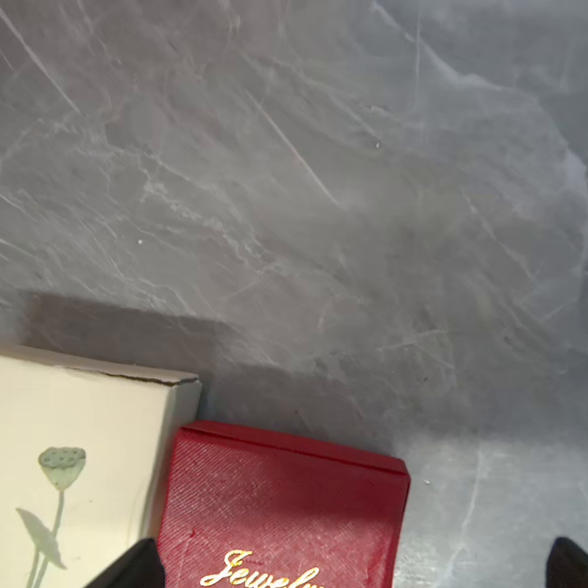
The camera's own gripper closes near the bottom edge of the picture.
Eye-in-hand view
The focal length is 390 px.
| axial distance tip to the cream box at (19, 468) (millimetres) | 39 |
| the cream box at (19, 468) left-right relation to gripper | left |
